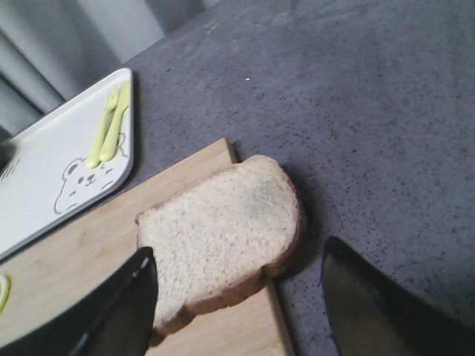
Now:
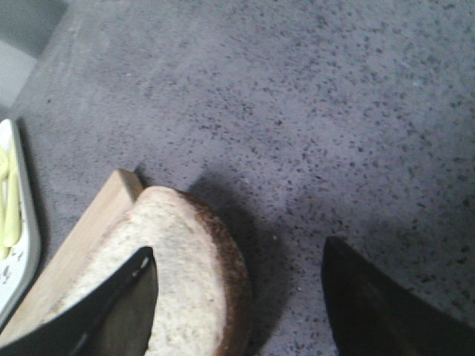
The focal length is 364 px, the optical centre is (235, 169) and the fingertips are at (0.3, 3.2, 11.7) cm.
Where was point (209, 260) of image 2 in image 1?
[290, 207]
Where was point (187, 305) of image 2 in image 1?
[266, 227]
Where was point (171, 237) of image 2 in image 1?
[265, 188]
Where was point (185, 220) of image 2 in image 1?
[279, 181]
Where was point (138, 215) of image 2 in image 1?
[244, 168]
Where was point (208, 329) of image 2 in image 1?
[277, 243]
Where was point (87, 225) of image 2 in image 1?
[188, 165]
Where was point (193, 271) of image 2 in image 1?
[276, 210]
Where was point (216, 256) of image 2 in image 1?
[295, 206]
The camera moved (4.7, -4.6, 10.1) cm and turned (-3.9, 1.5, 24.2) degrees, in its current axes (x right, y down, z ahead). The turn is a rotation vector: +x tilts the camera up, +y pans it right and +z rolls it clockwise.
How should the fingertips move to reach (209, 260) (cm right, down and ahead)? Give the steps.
Match in image 1: (290, 207)
Lens distortion: small
Without the rotation = (290, 207) rotated by (3.9, -1.5, -24.2) degrees = (286, 159)
Parallax in y = 159 - 260 = -101 px
Pixels from centre = 159 - 169 = -10 px
Depth = (focal length * move down - pixels from centre * move ahead) / parallax = (364 * (-4.6) - (-10) * 10.1) / (-101) = (-1674.4 - (-101)) / (-101) = -1573.4 / (-101) = 15.6 cm
Right of the camera = (x - centre x) * depth / focal length = (209 - 235) * 15.6 / 364 = -1.1 cm
Down from the camera = (y - centre y) * depth / focal length = (260 - 169) * 15.6 / 364 = 3.9 cm
Offset = (right, down, depth) - fingertips = (-1.1, 3.9, 15.6) - (0.3, 3.2, 11.7) = (-1.4, 0.7, 3.9) cm
Would closing now pinch that exact spot? no
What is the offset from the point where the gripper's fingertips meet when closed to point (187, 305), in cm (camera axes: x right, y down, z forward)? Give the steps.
Match in image 1: (266, 227)
Lens distortion: small
Without the rotation = (266, 227) rotated by (3.9, -1.5, -24.2) degrees = (272, 187)
Parallax in y = 187 - 305 = -118 px
Pixels from centre = 187 - 169 = 18 px
Depth = (focal length * move down - pixels from centre * move ahead) / parallax = (364 * (-4.6) - 18 * 10.1) / (-118) = (-1674.4 - 181.8) / (-118) = -1856.2 / (-118) = 15.7 cm
Right of the camera = (x - centre x) * depth / focal length = (187 - 235) * 15.7 / 364 = -2.1 cm
Down from the camera = (y - centre y) * depth / focal length = (305 - 169) * 15.7 / 364 = 5.9 cm
Offset = (right, down, depth) - fingertips = (-2.1, 5.9, 15.7) - (0.3, 3.2, 11.7) = (-2.4, 2.7, 4.0) cm
Would closing now pinch that exact spot? no
